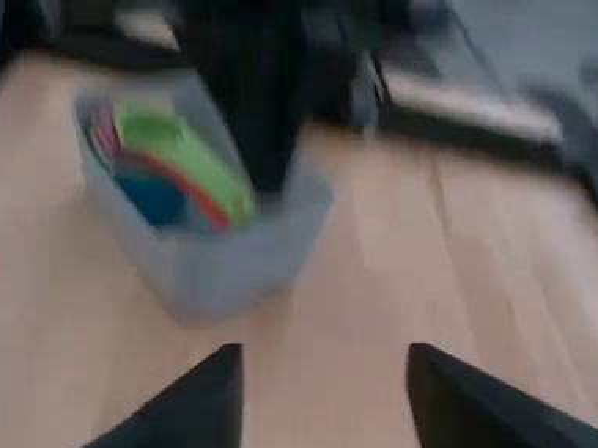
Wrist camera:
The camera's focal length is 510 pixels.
Quick one: fingertip distance to the basket seen at 222,274? Measure in centimetres.
24.5 cm
